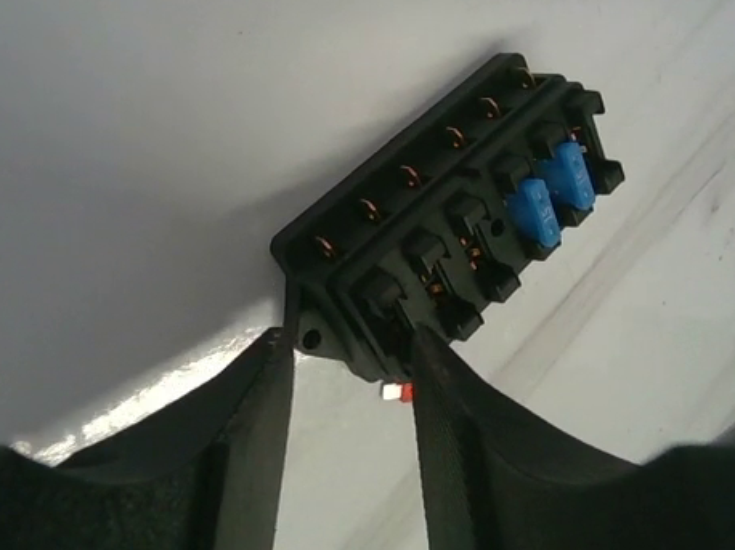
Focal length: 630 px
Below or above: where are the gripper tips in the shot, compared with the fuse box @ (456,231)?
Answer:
below
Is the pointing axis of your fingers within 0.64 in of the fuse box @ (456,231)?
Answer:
nope
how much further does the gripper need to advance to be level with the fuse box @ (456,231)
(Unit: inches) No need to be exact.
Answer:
1 in
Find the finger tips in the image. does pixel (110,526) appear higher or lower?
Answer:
lower
